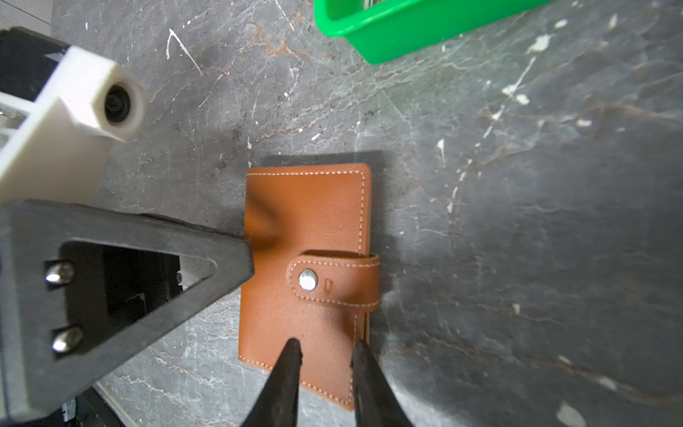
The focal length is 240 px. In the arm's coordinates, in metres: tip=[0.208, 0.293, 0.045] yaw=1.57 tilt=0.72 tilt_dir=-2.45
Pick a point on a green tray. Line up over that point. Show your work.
Green tray: at (406, 29)
Where the gripper would land: (339, 336)
Offset right in the image ~ 0.033 m
Offset up in the image ~ 0.120 m
Image right, in the arm's axes = (cos(yaw), sin(yaw)) = (cos(1.57), sin(1.57)) = (0.001, 1.000)
Image up, in the arm's axes = (-sin(yaw), cos(yaw)) = (-1.000, 0.001)
Move = offset right * image right + offset up * image up = 0.033 * (0.001, 1.000) + 0.120 * (-1.000, 0.001) = (-0.120, 0.033) m
Target = tip + move = (0.208, 0.293) + (-0.120, 0.033) = (0.088, 0.326) m
Distance to move = sqrt((-0.120)**2 + 0.033**2) = 0.124 m
Lined up before moving (within 0.02 m)? 0.124 >= 0.02, so no
